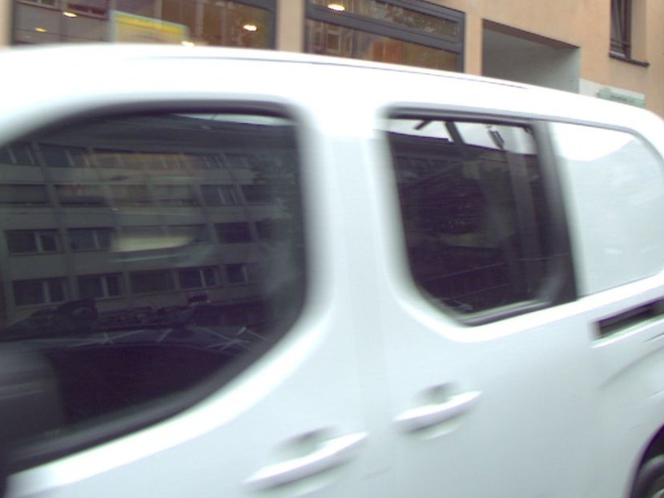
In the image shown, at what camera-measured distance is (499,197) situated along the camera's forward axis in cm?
218

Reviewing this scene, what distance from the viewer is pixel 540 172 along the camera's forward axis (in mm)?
2041

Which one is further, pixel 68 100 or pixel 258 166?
pixel 258 166

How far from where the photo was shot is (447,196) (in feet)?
7.26

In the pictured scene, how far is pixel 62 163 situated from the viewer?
1.18m

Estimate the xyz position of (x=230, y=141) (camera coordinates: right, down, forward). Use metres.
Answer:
(-0.19, -0.19, 1.44)

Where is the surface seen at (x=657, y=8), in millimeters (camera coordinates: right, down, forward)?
(4441, -3195, 10920)

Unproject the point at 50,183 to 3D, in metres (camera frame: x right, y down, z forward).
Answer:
(-0.43, -0.10, 1.19)

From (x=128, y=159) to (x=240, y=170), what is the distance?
0.82ft

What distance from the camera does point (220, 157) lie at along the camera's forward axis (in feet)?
4.50

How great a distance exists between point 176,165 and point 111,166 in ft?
0.56

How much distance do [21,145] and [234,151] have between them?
41 centimetres

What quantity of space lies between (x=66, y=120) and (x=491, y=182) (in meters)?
1.24

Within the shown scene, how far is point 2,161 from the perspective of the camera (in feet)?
3.86

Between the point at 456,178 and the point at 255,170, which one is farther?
the point at 456,178

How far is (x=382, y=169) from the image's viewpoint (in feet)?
5.72

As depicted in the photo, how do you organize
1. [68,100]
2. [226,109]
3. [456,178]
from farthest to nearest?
1. [456,178]
2. [226,109]
3. [68,100]

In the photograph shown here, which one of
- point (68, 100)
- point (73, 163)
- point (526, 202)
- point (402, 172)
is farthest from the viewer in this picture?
point (526, 202)

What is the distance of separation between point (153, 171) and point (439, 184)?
77cm

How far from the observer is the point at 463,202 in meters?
2.10

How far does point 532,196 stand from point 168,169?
3.60 feet

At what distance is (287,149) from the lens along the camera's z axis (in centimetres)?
151

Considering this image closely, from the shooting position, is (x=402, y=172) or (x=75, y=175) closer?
(x=75, y=175)
